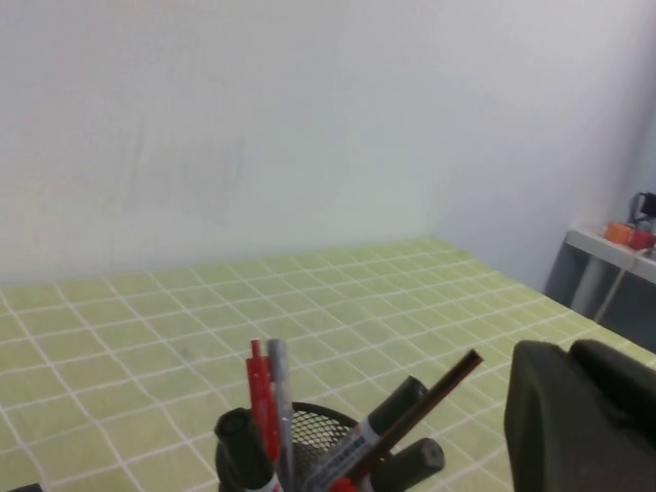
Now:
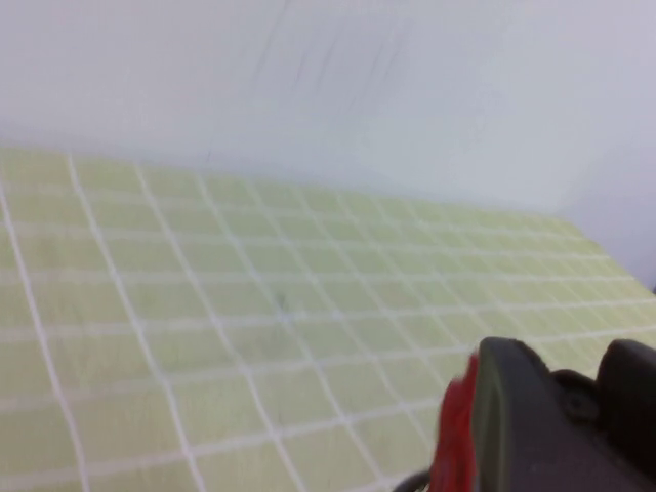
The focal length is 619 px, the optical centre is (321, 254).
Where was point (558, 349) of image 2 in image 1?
[423, 340]
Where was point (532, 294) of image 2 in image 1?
[402, 304]
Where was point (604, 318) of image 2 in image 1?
[467, 308]
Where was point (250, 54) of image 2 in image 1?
[125, 178]
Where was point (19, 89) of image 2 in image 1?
out of view
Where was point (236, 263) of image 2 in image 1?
[146, 334]
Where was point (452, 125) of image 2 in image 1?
[309, 190]
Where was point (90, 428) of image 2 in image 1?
[47, 462]
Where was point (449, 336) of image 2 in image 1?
[329, 348]
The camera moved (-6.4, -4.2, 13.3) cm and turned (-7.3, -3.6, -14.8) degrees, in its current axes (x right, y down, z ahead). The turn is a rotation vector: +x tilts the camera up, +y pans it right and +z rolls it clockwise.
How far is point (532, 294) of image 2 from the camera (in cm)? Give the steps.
Match in image 1: (402, 304)
Lens distortion: small
Without the rotation = (402, 304) rotated by (7.3, 3.6, 14.8) degrees = (436, 250)
Shift in x = 436 - 532 = -96 px
Pixels from centre = 436 - 321 = 115 px
Depth = (focal length * move right - pixels from centre * move ahead) / shift = (619 * (-6.4) - 115 * 13.3) / (-96) = (-3961.6 - 1529.5) / (-96) = -5491.1 / (-96) = 57.2 cm
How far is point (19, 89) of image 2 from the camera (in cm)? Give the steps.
Match in image 1: out of view, so can't triangulate
Depth by eye ~ 39.6 cm
